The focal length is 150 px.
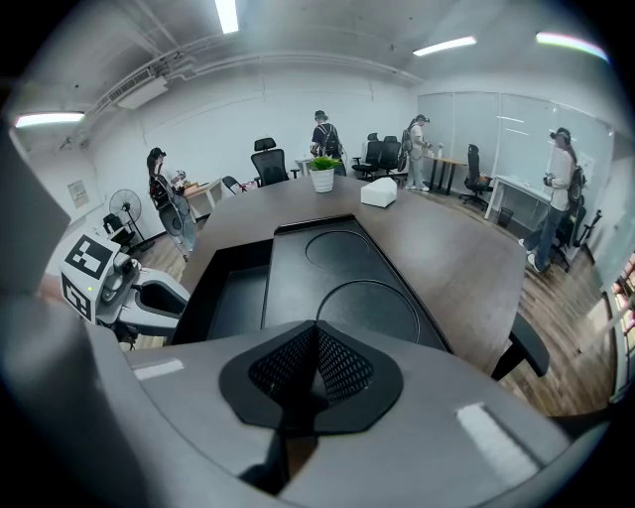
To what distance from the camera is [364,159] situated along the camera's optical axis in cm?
325.0

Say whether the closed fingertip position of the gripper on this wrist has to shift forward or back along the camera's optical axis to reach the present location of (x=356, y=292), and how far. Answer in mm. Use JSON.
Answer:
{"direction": "forward", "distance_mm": 28}

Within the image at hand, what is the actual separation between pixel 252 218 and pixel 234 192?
2262mm

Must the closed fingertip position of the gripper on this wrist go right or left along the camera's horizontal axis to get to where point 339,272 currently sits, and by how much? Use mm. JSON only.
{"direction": "right", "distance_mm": 30}

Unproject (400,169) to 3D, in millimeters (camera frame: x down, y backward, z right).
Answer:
(-1943, -3131, 1998)

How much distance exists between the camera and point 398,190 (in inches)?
22.89

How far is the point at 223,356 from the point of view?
0.159 feet

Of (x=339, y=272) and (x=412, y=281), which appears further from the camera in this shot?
(x=412, y=281)

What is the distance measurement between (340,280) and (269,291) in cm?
7.5

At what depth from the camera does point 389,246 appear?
291mm

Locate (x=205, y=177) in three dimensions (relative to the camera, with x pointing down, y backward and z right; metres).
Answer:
(-1.446, -2.425, -2.269)

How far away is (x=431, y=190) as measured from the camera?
2871mm

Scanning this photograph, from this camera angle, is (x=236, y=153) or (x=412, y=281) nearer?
(x=412, y=281)

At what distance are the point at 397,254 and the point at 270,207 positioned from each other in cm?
48.8

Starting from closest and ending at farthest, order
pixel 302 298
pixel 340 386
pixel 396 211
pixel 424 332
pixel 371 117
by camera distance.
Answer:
1. pixel 340 386
2. pixel 424 332
3. pixel 302 298
4. pixel 396 211
5. pixel 371 117

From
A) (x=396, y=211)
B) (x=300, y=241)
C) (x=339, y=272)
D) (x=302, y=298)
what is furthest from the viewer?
(x=396, y=211)

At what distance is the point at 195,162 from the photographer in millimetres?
2220

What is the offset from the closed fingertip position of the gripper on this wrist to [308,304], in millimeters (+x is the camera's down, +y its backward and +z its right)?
(-2, -25, -2)

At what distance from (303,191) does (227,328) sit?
64.1 centimetres

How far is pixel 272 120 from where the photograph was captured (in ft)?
7.63

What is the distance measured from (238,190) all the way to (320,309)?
2837mm

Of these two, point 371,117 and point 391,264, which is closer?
point 391,264

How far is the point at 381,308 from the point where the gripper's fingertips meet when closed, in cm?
6.2

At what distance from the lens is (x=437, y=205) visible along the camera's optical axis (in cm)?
42.8

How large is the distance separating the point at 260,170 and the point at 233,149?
1112mm

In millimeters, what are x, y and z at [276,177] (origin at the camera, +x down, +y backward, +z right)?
(-1124, -2167, -660)

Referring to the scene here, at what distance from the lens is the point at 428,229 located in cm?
32.1
